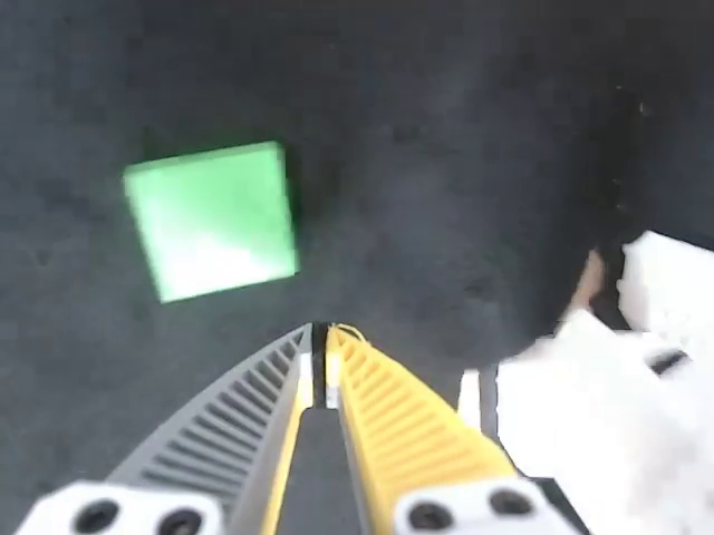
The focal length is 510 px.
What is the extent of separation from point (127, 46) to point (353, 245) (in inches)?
3.01

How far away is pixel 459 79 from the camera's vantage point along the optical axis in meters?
0.136

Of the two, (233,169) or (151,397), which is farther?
(151,397)

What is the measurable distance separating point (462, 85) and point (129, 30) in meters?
0.083

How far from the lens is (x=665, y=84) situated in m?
0.149

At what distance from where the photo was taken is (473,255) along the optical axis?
6.37 inches

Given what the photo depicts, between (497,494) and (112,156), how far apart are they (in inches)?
4.38

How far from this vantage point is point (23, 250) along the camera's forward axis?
0.426ft

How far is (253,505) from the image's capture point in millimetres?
79

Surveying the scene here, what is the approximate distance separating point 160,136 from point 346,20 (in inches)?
2.10

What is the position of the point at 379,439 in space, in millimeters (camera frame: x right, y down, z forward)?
(6, 33, 93)

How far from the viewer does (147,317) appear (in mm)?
146

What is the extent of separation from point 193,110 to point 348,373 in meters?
0.073

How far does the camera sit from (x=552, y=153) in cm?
15.2

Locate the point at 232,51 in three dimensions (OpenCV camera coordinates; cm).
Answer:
(-2.7, -5.0, 12.1)

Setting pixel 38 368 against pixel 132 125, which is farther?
pixel 38 368

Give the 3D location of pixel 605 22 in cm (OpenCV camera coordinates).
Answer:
(7.0, -6.4, 13.8)

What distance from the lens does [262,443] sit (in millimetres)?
89

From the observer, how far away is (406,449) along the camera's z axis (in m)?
0.089

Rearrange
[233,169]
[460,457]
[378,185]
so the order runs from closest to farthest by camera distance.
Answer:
[460,457]
[233,169]
[378,185]

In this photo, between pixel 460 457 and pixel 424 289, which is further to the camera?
pixel 424 289

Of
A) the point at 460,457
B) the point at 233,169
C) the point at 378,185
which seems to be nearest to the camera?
the point at 460,457

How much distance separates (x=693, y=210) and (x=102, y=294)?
0.625 ft
